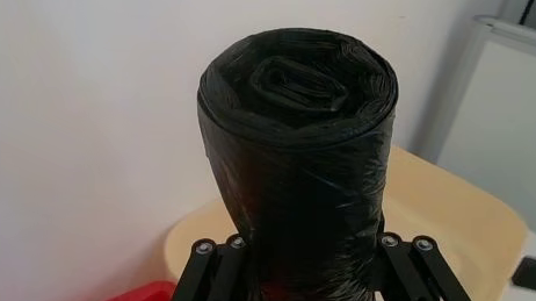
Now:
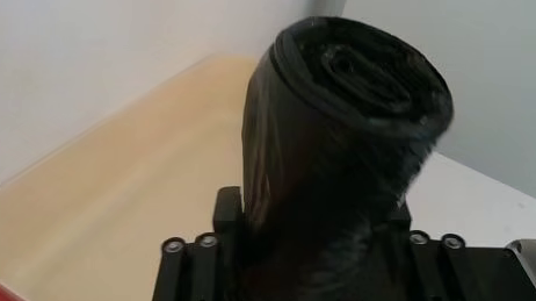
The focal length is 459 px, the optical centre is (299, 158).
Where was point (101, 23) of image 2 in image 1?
hidden
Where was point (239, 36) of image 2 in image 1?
hidden
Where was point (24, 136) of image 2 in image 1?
[207, 181]
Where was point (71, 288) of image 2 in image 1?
out of view
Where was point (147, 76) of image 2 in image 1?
hidden
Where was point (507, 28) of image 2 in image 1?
out of view
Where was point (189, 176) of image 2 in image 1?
hidden
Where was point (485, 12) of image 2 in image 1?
out of view
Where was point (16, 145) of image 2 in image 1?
[201, 188]
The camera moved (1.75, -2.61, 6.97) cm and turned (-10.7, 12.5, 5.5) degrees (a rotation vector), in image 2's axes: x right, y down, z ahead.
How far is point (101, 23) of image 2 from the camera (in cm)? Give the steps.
Same point in image 1: hidden, so can't triangulate
Estimated depth ~ 32.9 cm
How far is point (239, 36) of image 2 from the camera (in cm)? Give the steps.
Same point in image 1: hidden, so can't triangulate
Estimated depth ~ 54.4 cm
